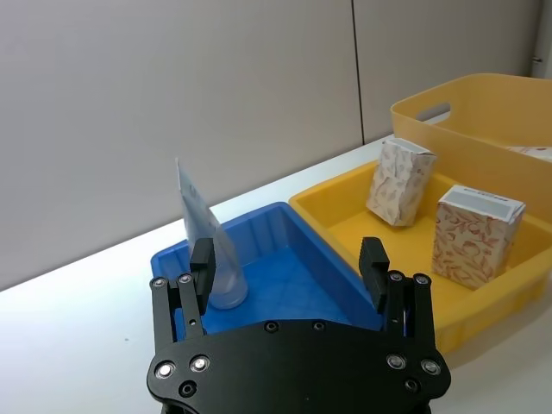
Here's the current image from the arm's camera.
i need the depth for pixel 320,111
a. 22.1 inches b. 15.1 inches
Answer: a. 22.1 inches
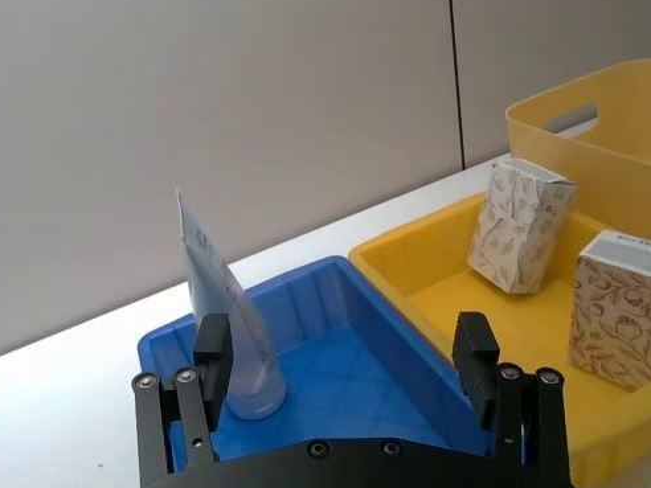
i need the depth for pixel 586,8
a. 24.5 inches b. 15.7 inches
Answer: a. 24.5 inches
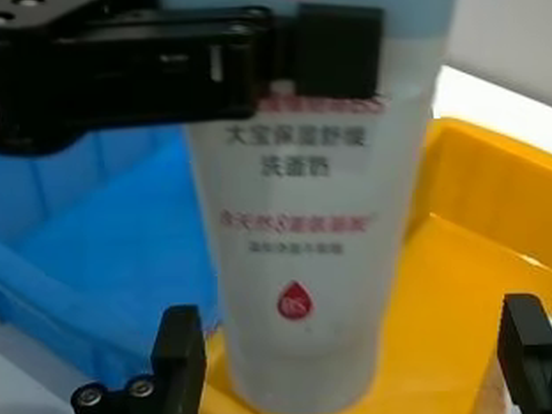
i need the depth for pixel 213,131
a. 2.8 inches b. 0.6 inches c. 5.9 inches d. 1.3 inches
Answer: c. 5.9 inches
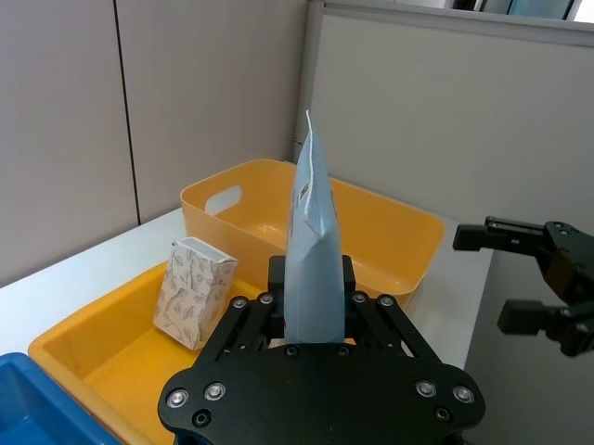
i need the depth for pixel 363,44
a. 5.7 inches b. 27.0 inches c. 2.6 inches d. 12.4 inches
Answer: b. 27.0 inches
